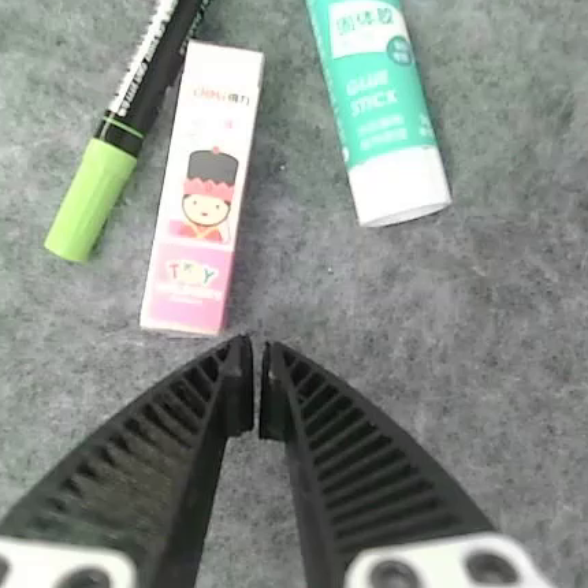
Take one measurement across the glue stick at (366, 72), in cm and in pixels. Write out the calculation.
Physical span: about 1.9 cm
Edge pixels: (326, 82), (415, 60)
Span in the image = sqrt((415 - 326)^2 + (82 - 60)^2) = 92 px
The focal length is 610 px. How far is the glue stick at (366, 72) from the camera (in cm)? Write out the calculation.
Distance from the camera = focal length * physical span / span in the image = 610 * 1.9 / 92 = 12.6 cm
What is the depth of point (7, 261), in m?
0.132
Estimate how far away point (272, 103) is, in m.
0.139
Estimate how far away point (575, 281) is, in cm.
14.1
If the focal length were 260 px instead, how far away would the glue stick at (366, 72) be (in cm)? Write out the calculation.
Distance from the camera = focal length * physical span / span in the image = 260 * 1.9 / 92 = 5.4 cm
